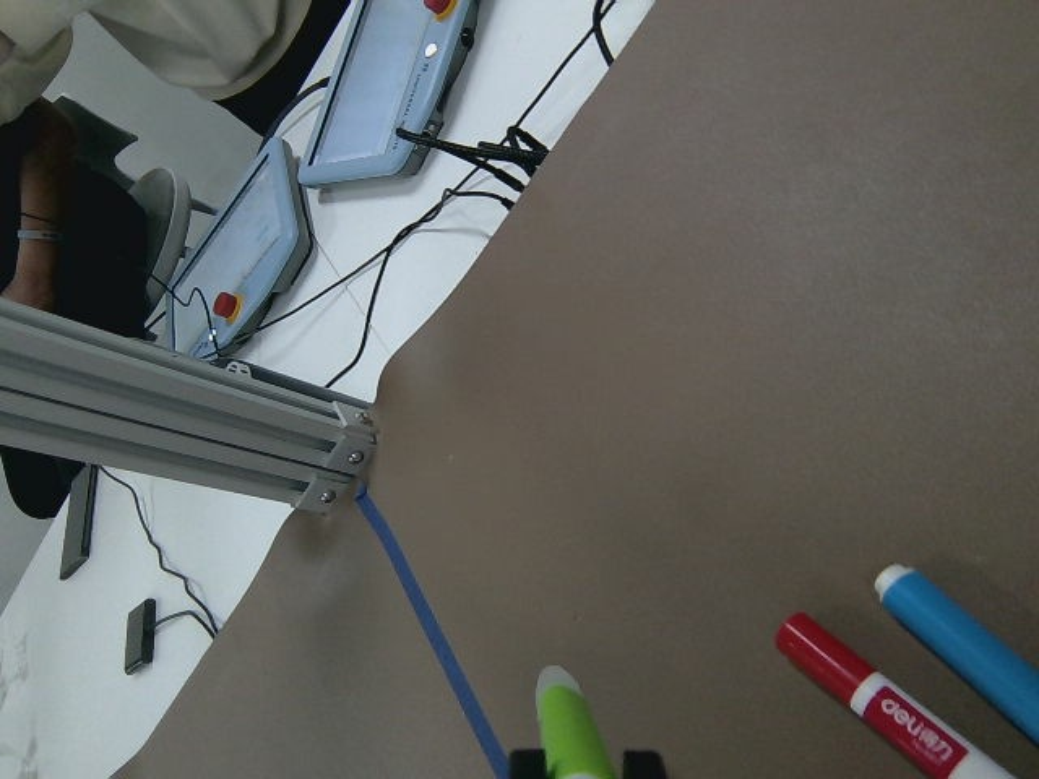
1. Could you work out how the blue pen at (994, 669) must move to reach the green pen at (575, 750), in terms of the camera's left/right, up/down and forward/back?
Left: 114 millimeters, down: 3 millimeters and back: 37 millimeters.
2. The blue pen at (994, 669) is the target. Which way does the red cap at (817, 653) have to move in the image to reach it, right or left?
Right.
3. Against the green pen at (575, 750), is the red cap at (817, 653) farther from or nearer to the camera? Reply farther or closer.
Farther.
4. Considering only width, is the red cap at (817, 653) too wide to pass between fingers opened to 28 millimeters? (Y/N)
N.
